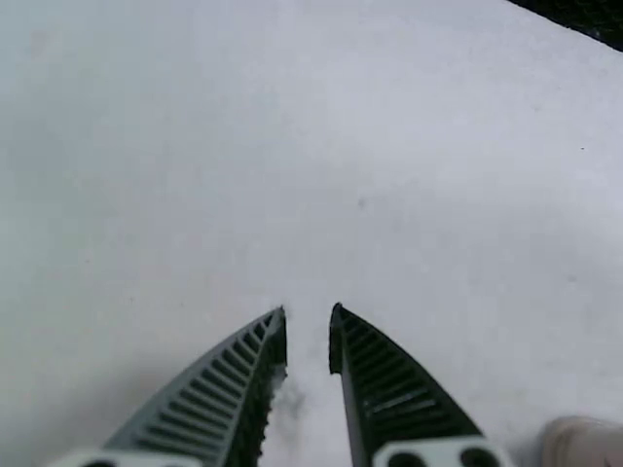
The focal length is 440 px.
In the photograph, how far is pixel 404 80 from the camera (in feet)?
0.768

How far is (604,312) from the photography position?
7.71 inches

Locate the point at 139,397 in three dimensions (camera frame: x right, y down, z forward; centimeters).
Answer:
(-5.9, 5.7, 15.3)

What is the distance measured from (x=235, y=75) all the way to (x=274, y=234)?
8.7cm

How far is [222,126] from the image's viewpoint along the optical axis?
20.4cm

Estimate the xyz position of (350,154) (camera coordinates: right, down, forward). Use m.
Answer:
(0.019, -0.037, 0.210)

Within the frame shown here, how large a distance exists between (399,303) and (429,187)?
6.0 centimetres

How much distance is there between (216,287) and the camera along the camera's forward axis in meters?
0.173

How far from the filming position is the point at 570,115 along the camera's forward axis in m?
0.242

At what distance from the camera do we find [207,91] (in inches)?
8.31

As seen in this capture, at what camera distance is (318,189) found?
0.199 m

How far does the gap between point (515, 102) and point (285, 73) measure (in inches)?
4.93

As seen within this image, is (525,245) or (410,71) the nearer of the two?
(525,245)

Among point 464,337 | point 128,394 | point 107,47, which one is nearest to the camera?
point 128,394

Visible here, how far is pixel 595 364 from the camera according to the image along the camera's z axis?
18.5 cm

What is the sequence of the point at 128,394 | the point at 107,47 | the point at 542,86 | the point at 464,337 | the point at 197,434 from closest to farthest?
the point at 197,434, the point at 128,394, the point at 464,337, the point at 107,47, the point at 542,86

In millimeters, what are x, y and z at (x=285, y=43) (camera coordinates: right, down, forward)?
(-13, -99, 232)

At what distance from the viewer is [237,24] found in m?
0.232

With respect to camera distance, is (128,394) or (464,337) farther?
(464,337)

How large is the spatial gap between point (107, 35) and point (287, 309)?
0.161 m

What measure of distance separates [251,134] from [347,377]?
0.135 m

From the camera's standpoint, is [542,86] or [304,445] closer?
[304,445]

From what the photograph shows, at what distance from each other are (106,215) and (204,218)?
3.8 cm
